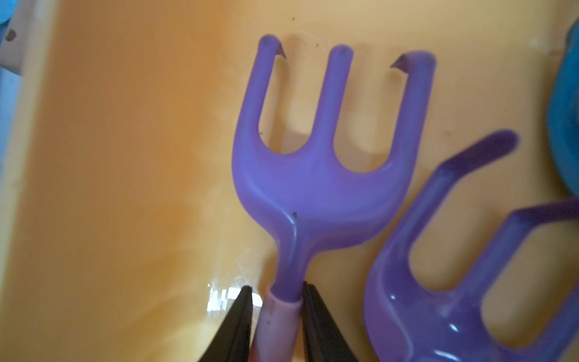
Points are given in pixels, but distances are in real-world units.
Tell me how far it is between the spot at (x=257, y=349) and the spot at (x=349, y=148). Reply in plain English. Straight-line distance, the spot at (x=257, y=349) to the spot at (x=349, y=148): 3.5 in.
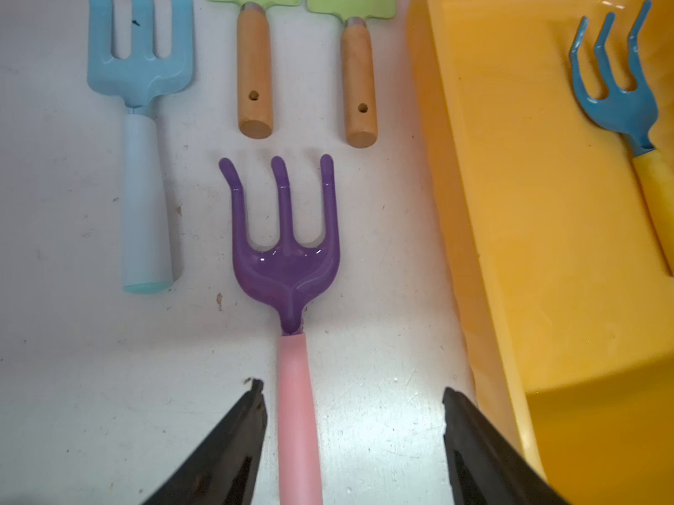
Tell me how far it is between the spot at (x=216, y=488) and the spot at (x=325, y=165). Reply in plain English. Straight-line distance, the spot at (x=216, y=488) to the spot at (x=325, y=165): 6.5 in.
